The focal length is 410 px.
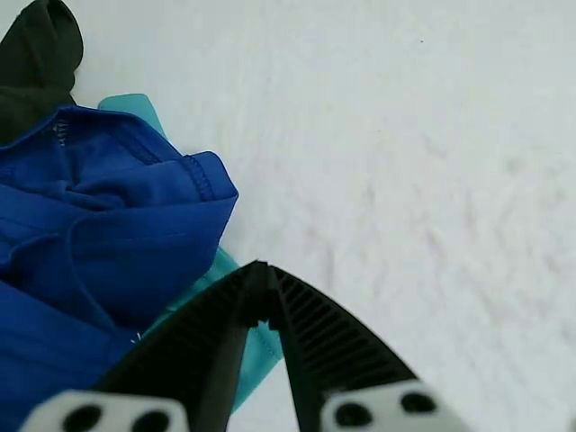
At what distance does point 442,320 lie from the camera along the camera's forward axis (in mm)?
193

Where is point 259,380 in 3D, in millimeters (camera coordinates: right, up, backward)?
(-13, -77, -190)

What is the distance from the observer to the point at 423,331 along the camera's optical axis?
193mm

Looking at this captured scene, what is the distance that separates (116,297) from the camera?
0.168 meters

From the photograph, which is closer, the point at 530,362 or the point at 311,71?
the point at 530,362

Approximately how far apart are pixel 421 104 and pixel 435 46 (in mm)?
38

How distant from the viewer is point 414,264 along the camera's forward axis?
201mm

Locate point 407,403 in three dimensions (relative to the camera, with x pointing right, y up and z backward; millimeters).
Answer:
(22, -35, -77)

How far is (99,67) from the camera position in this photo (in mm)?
251

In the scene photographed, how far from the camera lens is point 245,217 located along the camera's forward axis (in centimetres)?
21.6

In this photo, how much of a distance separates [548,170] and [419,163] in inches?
2.47

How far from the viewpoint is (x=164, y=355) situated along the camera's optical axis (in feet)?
0.296

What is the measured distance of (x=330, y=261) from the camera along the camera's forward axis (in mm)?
206

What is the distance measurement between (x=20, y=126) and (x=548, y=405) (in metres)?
0.295

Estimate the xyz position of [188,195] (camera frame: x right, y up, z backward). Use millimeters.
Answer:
(-45, 9, -183)

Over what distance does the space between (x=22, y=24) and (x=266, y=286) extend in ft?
0.695

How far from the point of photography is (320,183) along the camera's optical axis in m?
0.217

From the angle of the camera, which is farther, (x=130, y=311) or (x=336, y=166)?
(x=336, y=166)

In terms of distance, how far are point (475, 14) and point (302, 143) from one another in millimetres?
125

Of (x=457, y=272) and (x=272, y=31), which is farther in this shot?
(x=272, y=31)

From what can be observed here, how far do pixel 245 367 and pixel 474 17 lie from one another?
22.8 centimetres
